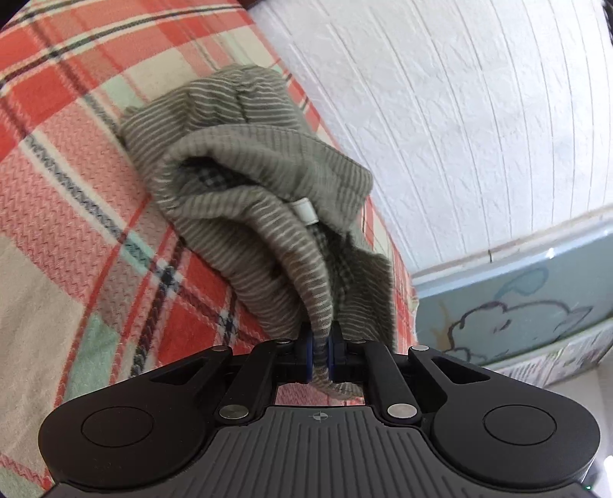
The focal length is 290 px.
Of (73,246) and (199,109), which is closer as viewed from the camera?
(73,246)

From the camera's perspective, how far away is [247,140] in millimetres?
131

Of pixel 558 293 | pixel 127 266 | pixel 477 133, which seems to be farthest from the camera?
pixel 558 293

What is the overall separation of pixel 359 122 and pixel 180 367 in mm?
549

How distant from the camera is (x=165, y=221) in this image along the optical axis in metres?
0.148

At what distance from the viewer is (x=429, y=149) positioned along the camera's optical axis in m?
0.544

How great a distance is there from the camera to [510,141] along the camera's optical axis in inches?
19.34

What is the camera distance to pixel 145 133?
0.126m

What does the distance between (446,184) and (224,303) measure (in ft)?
1.952

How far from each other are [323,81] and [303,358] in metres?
0.514

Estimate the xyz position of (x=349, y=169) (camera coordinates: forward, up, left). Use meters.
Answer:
(0.169, 0.055, -0.020)

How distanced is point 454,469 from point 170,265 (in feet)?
0.504

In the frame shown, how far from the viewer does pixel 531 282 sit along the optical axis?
2.601 ft

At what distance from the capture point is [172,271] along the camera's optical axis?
0.144 metres

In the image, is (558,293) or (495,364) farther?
(495,364)

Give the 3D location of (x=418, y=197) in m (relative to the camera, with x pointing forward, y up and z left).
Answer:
(0.640, 0.147, -0.240)

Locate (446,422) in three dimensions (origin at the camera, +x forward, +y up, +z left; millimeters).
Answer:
(54, -38, -30)

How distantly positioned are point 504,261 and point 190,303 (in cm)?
85.2

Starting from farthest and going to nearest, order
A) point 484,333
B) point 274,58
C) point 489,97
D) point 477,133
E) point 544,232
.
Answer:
point 484,333, point 544,232, point 477,133, point 489,97, point 274,58

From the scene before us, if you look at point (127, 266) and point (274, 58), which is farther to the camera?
point (274, 58)

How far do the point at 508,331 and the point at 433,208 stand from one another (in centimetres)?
82.0

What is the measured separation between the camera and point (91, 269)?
100 millimetres

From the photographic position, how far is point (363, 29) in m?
0.376
